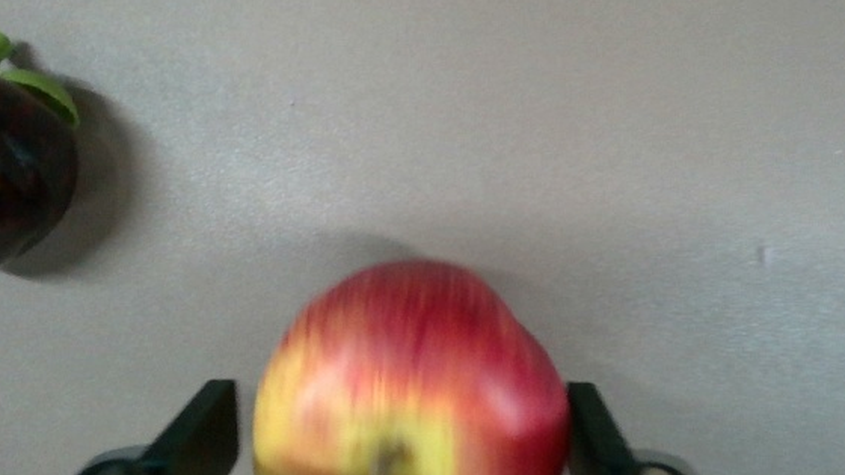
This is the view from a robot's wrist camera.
> How far should you strafe to line up with the apple seen at 411,424?
0.005 m right.
> What lateral and vertical jog brings the TCP onto the line toward the purple fruit?
A: 0.096 m right / 0.079 m down
B: 0.096 m left / 0.079 m up
C: 0.096 m right / 0.079 m up
D: 0.096 m left / 0.079 m down
B: 0.096 m left / 0.079 m up
